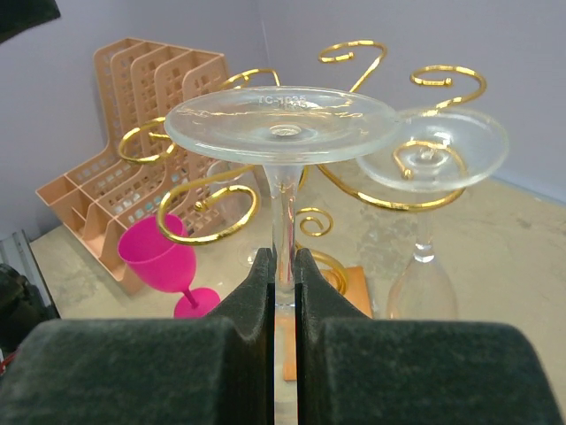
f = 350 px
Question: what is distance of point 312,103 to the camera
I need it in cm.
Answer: roughly 12.1 cm

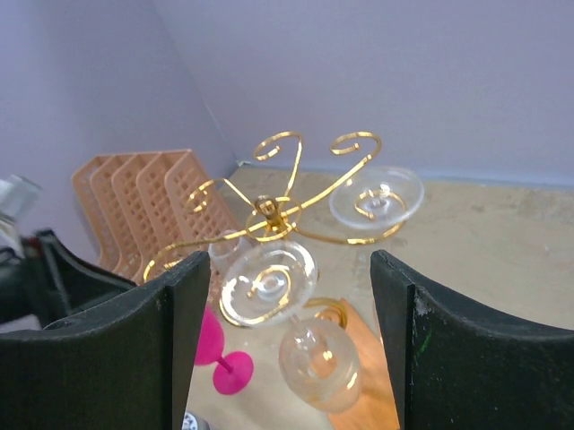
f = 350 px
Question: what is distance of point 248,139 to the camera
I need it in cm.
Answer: roughly 104.6 cm

